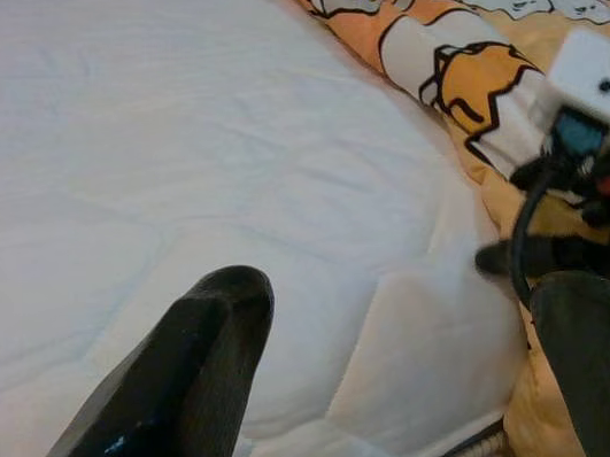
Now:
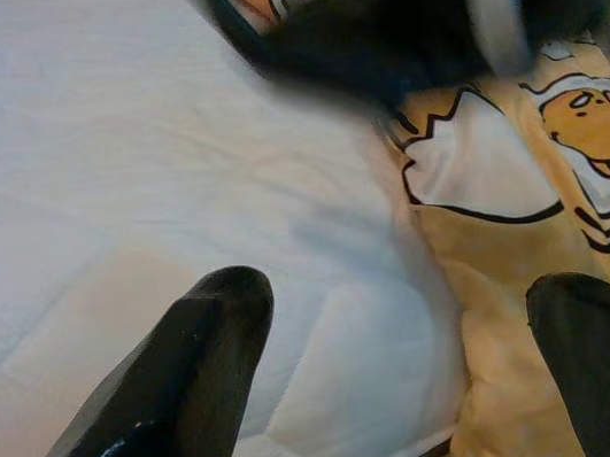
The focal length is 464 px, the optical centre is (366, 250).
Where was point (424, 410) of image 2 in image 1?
[477, 393]
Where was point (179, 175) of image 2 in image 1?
[227, 168]
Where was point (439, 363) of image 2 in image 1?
[490, 347]
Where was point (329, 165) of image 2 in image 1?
[371, 151]
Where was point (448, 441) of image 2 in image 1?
[500, 420]
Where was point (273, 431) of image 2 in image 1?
[333, 415]
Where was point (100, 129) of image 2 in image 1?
[148, 125]
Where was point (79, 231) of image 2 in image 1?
[139, 228]
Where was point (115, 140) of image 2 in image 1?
[163, 136]
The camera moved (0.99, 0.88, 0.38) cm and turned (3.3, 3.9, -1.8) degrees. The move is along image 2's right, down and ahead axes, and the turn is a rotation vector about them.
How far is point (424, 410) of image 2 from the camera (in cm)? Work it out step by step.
Same point in image 1: (477, 393)
Lens distortion: small
Corrected for the turn = (477, 393) rotated by (-3.3, -3.9, 1.8) degrees = (441, 424)
Disparity in x = 441 - 424 = 17 px
Pixels from centre = 441 - 366 = 75 px
Depth = (focal length * move right - pixels from centre * move ahead) / disparity = (464 * 0.99 - 75 * 0.38) / 17 = (459.36 - 28.5) / 17 = 430.86 / 17 = 25.3 cm
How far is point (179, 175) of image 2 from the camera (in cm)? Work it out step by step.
Same point in image 1: (227, 168)
Lens distortion: small
Corrected for the turn = (227, 168) rotated by (-3.3, -3.9, 1.8) degrees = (196, 189)
Disparity in x = 196 - 179 = 17 px
Pixels from centre = 196 - 366 = -170 px
Depth = (focal length * move right - pixels from centre * move ahead) / disparity = (464 * 0.99 - (-170) * 0.38) / 17 = (459.36 - (-64.6)) / 17 = 523.96 / 17 = 30.8 cm
